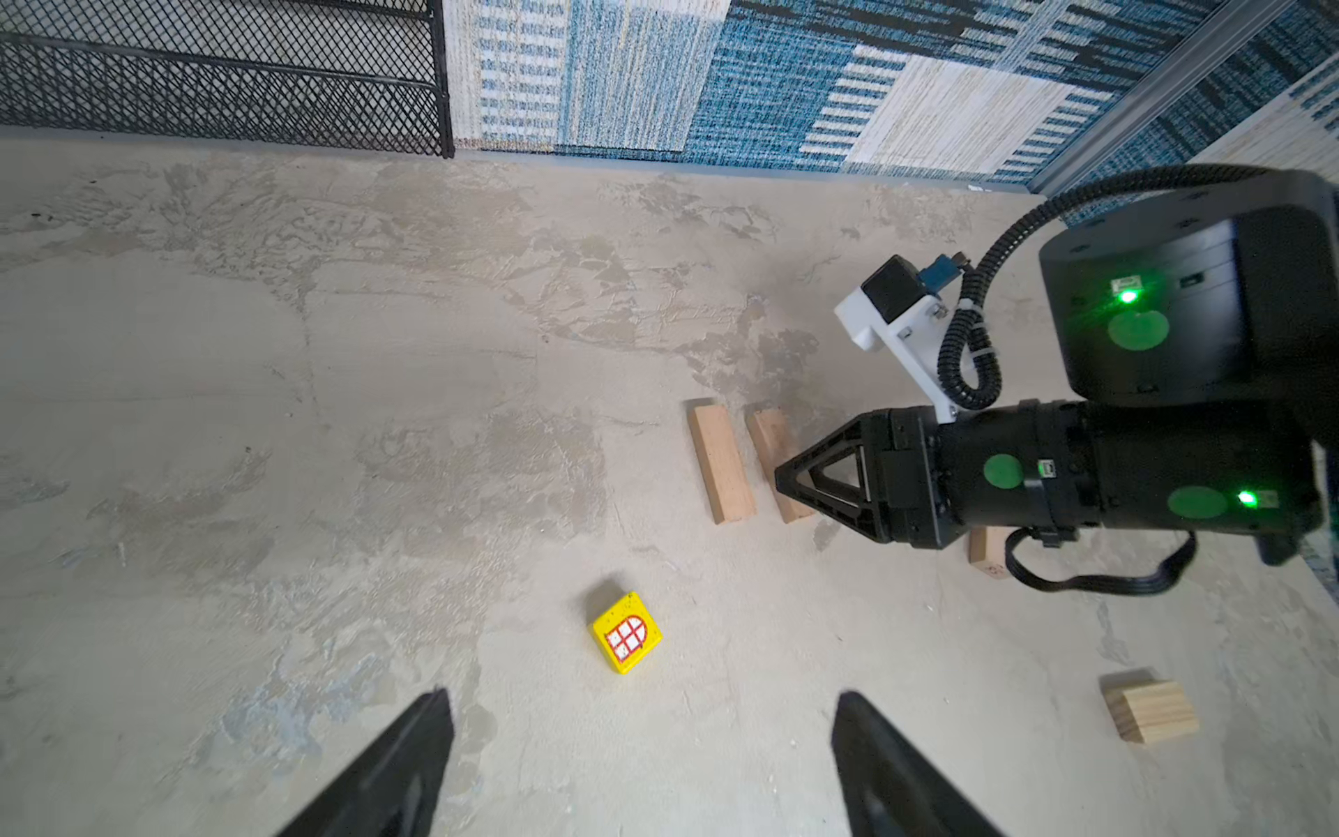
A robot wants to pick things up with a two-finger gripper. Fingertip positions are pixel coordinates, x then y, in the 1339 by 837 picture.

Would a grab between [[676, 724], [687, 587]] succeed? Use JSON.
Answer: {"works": false, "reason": "misses"}

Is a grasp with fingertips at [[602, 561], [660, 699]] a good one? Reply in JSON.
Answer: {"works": true}

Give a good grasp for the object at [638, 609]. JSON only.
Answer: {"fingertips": [[584, 667], [656, 603]]}

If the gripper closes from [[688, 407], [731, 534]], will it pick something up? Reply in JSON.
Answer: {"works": true}

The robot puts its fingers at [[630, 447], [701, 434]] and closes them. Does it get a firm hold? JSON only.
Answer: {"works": false, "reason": "finger_hits_object"}

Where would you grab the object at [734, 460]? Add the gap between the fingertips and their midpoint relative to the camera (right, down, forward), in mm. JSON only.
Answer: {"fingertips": [[687, 471], [746, 460]], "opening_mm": 47, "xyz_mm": [51, 41, 326]}

